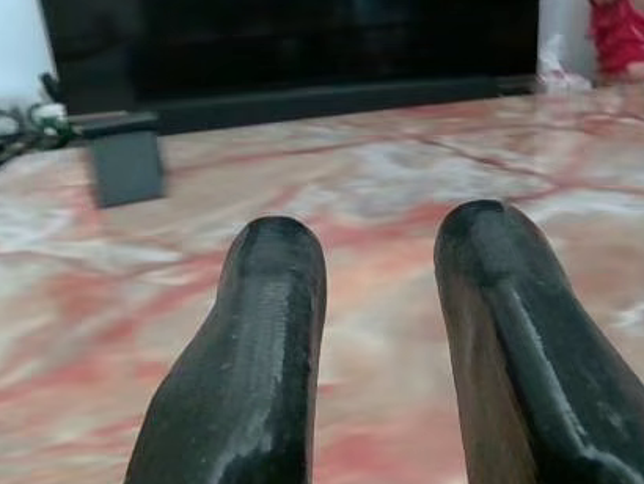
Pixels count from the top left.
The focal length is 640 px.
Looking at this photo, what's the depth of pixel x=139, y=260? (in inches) 19.1in
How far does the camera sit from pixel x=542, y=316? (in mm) 71mm
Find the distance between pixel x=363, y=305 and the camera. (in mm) 391mm
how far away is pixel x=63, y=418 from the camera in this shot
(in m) 0.324m
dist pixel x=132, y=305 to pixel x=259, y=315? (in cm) 36.8cm
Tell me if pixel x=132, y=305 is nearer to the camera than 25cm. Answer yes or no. no
